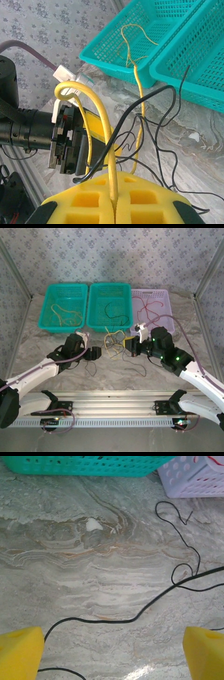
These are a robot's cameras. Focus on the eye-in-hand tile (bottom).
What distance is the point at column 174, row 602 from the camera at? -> around 24.8 centimeters
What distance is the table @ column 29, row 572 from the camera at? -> around 18.3 centimeters
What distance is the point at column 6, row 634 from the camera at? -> around 8.0 centimeters
